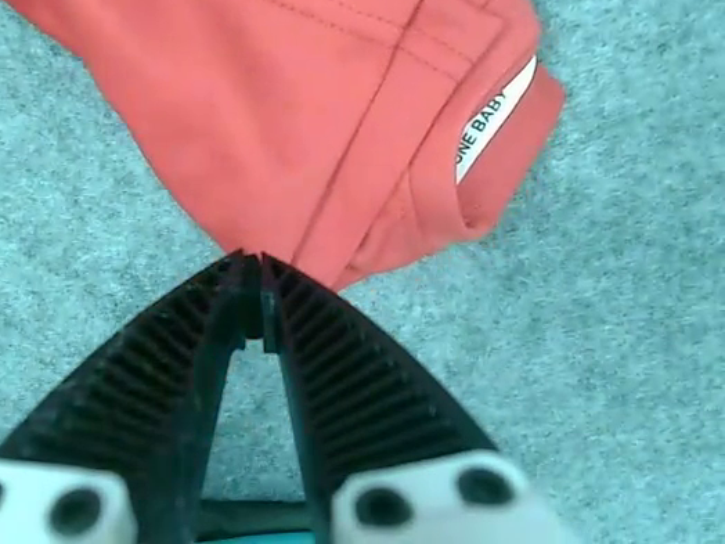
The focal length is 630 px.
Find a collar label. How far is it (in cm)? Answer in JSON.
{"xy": [490, 129], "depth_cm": 18.8}
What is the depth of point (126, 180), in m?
0.211
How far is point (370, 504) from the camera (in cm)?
7.5
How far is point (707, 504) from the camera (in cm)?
27.4
